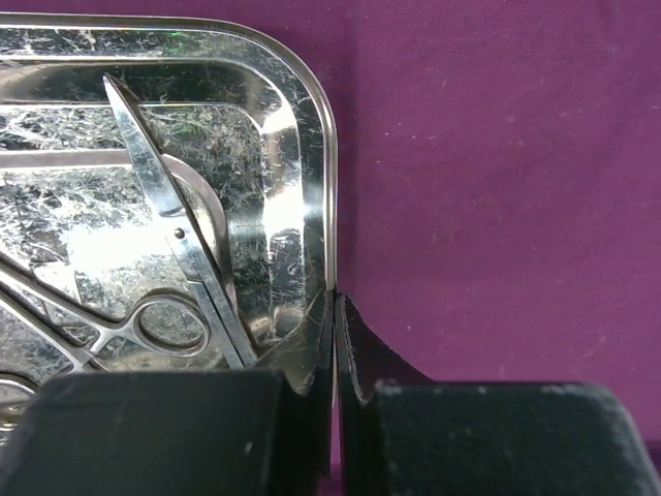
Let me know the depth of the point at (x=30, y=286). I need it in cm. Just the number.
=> 14.7
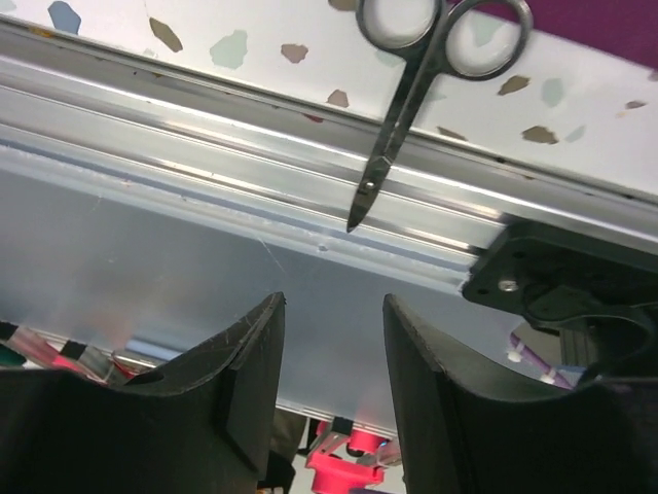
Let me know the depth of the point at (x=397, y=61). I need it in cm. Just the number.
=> 14.1
